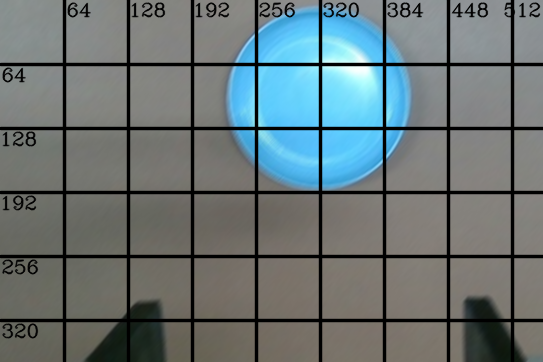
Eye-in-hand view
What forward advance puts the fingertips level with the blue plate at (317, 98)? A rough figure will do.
Approx. 42 centimetres.
